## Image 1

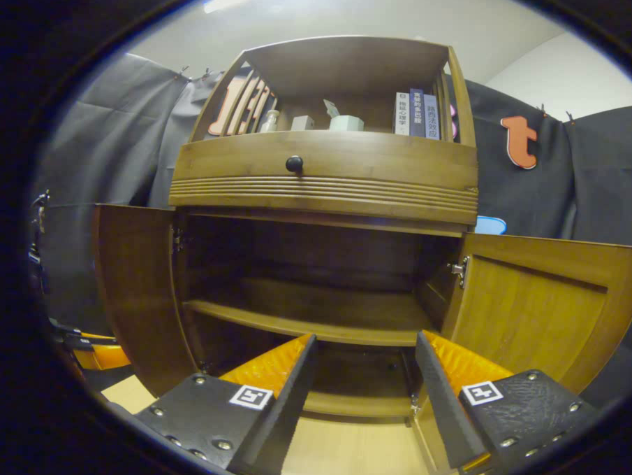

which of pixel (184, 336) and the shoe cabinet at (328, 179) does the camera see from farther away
Pixel (184, 336).
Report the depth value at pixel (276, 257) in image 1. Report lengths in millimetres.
761 mm.
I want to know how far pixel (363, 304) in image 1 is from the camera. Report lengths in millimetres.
509 mm.
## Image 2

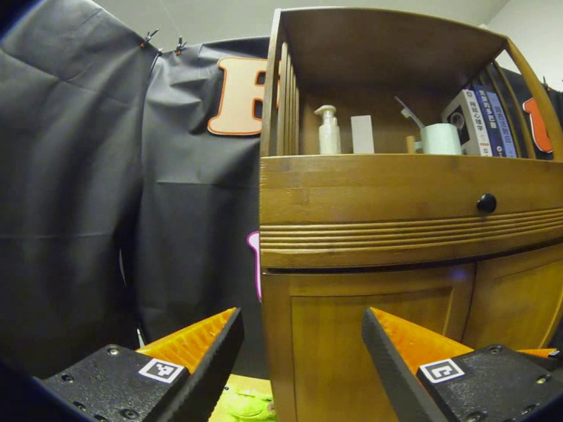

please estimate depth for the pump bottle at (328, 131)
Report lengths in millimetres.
519 mm.
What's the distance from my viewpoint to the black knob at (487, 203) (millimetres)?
218 mm.
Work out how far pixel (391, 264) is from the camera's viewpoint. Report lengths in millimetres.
251 mm.
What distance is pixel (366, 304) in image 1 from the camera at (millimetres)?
509 mm.
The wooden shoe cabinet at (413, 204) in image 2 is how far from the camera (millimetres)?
250 mm.
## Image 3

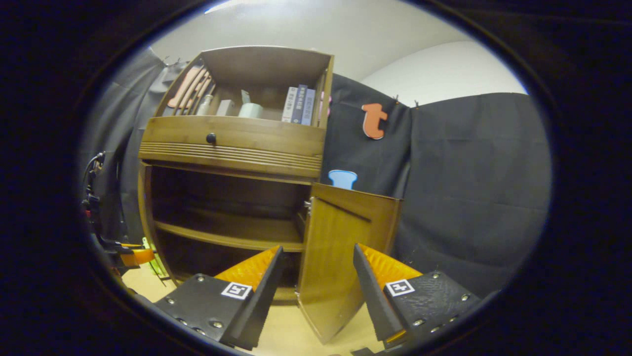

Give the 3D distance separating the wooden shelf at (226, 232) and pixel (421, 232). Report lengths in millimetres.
969 mm.
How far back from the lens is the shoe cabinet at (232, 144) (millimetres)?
351 mm.
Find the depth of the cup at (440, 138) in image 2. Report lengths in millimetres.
377 mm.
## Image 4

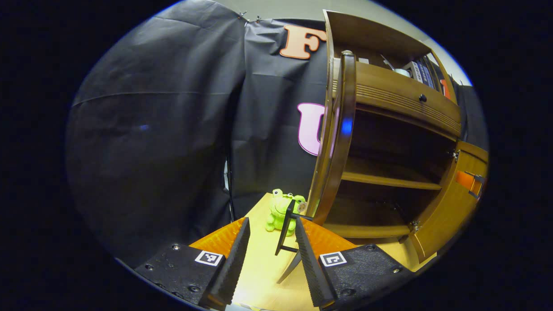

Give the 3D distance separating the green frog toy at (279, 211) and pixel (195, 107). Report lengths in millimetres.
526 mm.
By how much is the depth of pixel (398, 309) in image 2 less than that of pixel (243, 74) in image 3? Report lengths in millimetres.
343 mm.
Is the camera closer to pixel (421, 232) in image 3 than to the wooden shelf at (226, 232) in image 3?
No.
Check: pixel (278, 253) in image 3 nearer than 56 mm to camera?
No.
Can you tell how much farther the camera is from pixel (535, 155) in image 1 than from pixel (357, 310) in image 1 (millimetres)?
86 mm.
